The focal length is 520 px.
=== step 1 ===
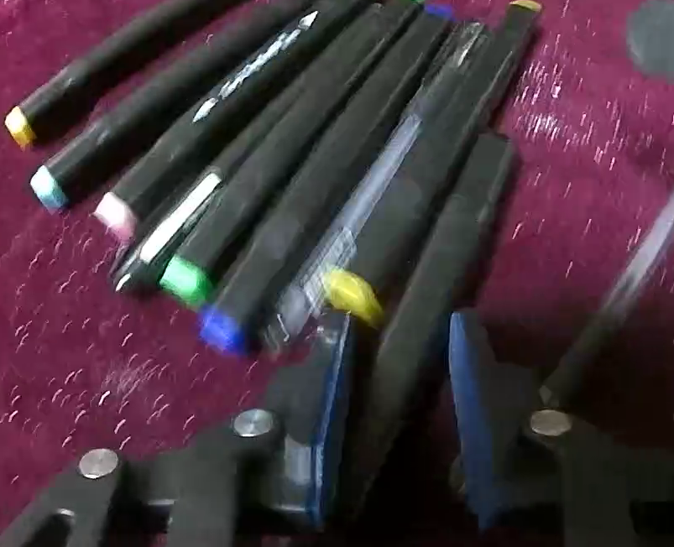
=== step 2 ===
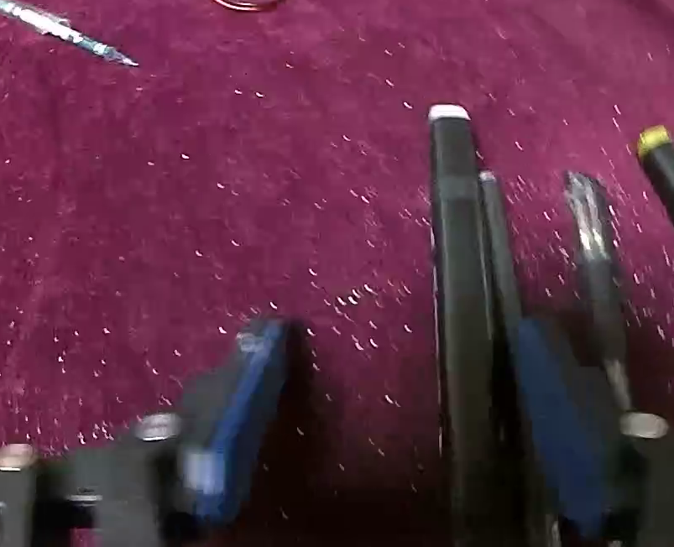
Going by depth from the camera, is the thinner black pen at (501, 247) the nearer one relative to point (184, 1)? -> Yes
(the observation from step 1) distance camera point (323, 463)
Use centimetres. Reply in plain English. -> Depth: 7.7 cm.
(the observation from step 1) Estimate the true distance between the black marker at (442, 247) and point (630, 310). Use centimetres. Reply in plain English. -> About 5.9 cm, straight-line.
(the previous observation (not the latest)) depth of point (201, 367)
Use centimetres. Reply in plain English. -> It's 13.4 cm away.
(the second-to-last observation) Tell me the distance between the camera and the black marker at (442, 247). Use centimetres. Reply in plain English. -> Approximately 13.5 cm.
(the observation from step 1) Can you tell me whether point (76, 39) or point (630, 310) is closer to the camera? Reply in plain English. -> The nearer one is point (630, 310).
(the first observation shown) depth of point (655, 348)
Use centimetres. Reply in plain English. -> Around 12.7 cm.
